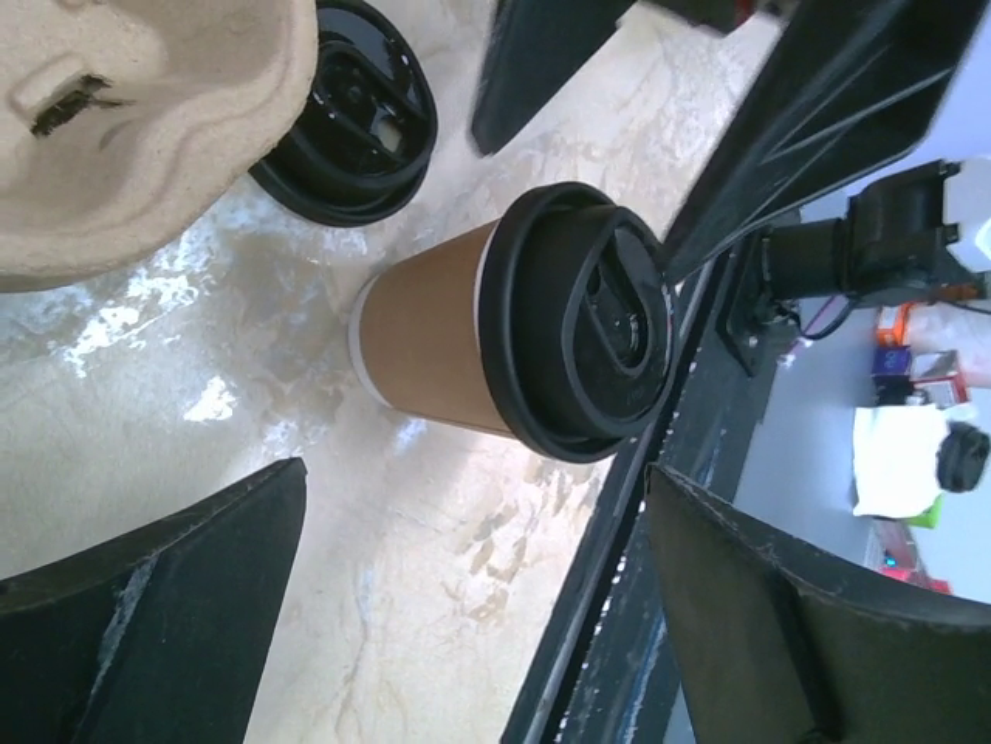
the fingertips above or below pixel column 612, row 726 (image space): above
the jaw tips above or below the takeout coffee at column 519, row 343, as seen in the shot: below
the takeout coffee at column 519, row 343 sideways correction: 0.012 metres to the right
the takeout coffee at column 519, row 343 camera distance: 0.164 metres
